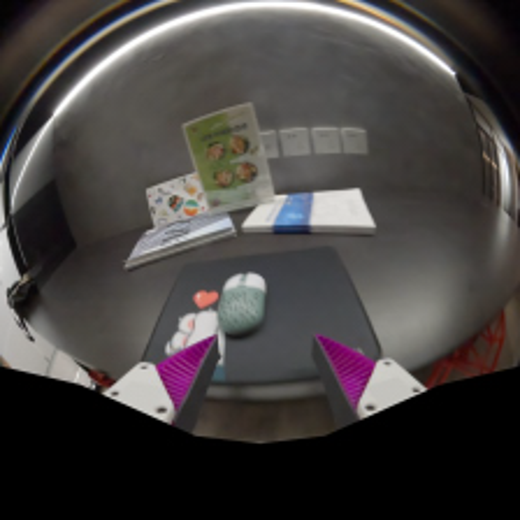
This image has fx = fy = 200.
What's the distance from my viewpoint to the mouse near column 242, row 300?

252mm

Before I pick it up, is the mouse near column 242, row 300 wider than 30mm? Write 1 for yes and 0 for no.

1

